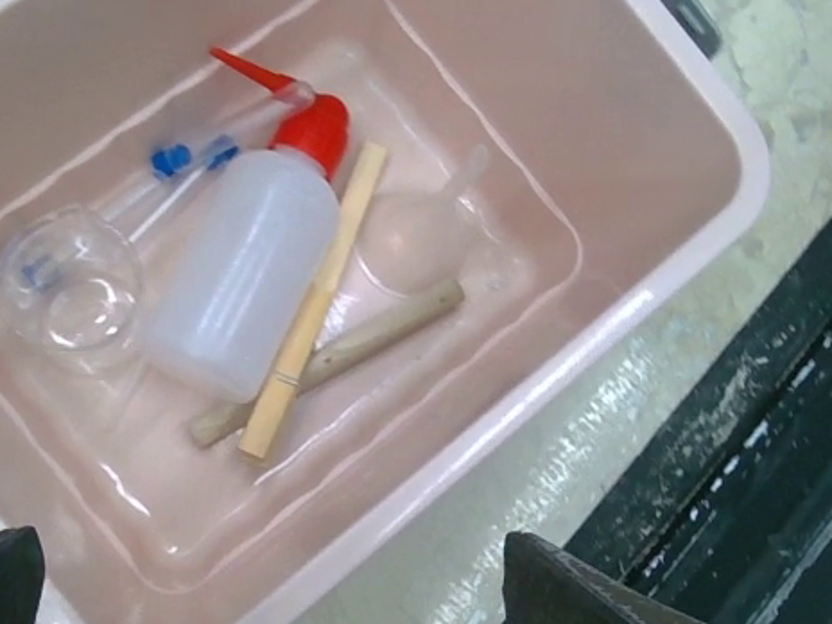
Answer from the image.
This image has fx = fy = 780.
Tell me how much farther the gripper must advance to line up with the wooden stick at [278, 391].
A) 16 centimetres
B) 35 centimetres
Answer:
A
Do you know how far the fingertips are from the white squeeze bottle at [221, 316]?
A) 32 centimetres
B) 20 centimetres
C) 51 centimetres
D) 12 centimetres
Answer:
B
